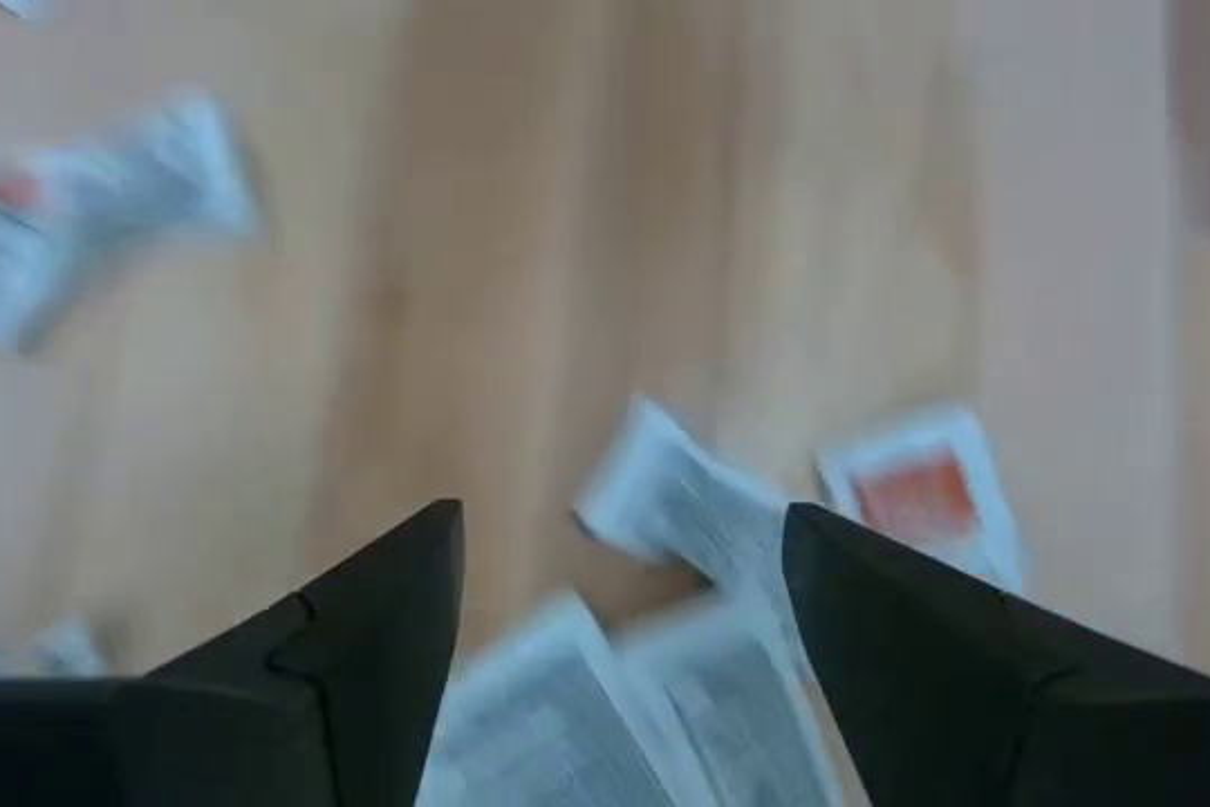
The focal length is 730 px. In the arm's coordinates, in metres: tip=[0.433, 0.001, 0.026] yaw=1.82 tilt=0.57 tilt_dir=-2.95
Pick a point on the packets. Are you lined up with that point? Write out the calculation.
Packets: pixel (691, 505)
Going straight down, the gripper lands at: (605, 535)
Gap right in the picture ≈ 0.017 m
Gap up in the picture ≈ 0.006 m
Picture right, in the arm's axes = (cos(yaw), sin(yaw)) = (cos(1.82), sin(1.82)) = (-0.247, 0.969)
Picture up, in the arm's axes = (-sin(yaw), cos(yaw)) = (-0.969, -0.247)
Move = gap right × picture right + gap up × picture up = 0.017 × (-0.247, 0.969) + 0.006 × (-0.969, -0.247) = (-0.010, 0.015) m
Goal = tip + move = (0.433, 0.001) + (-0.010, 0.015) = (0.423, 0.016) m
Distance to move = √((-0.010)² + 0.015²) = 0.018 m
Lined up (within 0.02 m)? 0.018 < 0.02, so yes
